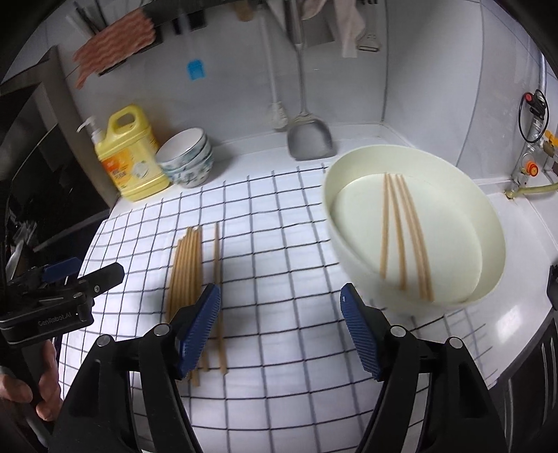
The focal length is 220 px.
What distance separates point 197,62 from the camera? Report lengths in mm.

262

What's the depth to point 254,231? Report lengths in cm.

33.0

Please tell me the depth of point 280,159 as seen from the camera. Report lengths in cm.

45.4

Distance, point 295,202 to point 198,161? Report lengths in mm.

205

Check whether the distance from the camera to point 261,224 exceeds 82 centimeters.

no

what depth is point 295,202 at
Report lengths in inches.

14.1

